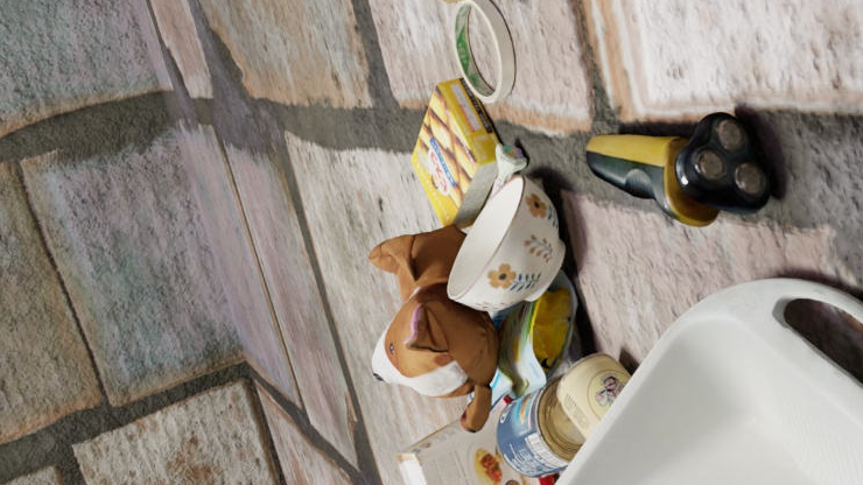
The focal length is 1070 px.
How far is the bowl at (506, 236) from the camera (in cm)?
85.6
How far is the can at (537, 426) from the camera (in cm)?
90.6
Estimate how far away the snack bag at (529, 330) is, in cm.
94.2
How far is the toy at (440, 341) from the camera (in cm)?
92.3
